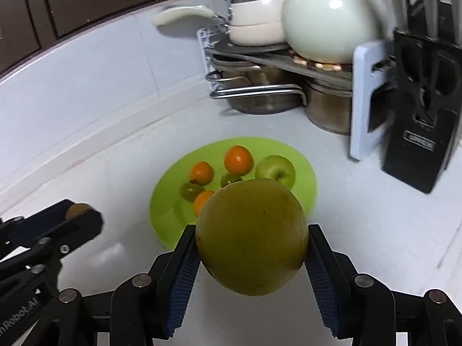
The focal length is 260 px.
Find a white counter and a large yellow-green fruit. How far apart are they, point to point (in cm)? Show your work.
White counter: at (418, 229), depth ≈ 25.6 cm
Large yellow-green fruit: at (252, 237), depth ≈ 9.2 cm
Difference across the image ≈ 20.3 cm
Depth difference = 25.6 - 9.2 = 16.4 cm
Straight-line distance = sqrt(difference across the image^2 + depth difference^2) = sqrt(20.3^2 + 16.4^2) = 26.1 cm
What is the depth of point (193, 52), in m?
0.563
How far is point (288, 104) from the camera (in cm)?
50.1
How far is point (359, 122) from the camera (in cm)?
30.6
